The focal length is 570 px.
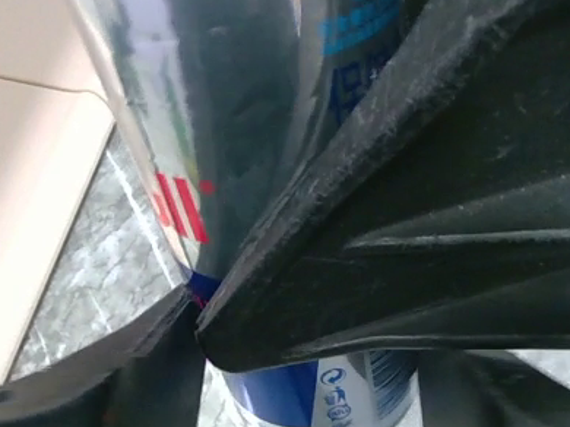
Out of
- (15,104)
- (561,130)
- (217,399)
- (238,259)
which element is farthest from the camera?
(15,104)

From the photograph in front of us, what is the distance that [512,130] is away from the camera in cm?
7.5

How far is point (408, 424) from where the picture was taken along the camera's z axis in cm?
30.3

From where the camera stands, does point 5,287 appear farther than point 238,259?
Yes

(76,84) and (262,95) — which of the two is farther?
(76,84)

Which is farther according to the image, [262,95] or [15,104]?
[15,104]

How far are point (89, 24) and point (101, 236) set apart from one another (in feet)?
0.93

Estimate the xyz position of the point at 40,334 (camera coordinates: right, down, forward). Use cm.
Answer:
(-13.4, 6.6, 32.5)

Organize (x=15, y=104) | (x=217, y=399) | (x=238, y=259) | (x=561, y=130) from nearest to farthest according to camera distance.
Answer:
1. (x=561, y=130)
2. (x=238, y=259)
3. (x=217, y=399)
4. (x=15, y=104)

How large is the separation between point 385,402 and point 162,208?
0.07 m

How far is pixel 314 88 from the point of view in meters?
0.09

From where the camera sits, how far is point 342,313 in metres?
0.10

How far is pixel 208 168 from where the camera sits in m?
0.09

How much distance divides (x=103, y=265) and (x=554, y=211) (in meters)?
0.30

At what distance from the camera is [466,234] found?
8.2 centimetres

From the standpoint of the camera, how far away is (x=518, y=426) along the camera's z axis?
2.42 inches

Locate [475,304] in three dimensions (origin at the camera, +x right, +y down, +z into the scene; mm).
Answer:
(32, 15, 94)

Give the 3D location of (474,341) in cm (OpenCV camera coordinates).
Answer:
(3.2, 2.2, 9.3)

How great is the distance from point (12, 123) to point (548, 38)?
1.154ft

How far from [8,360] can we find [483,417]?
29.5 centimetres

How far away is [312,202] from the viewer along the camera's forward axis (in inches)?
3.17

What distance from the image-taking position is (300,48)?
0.271 feet
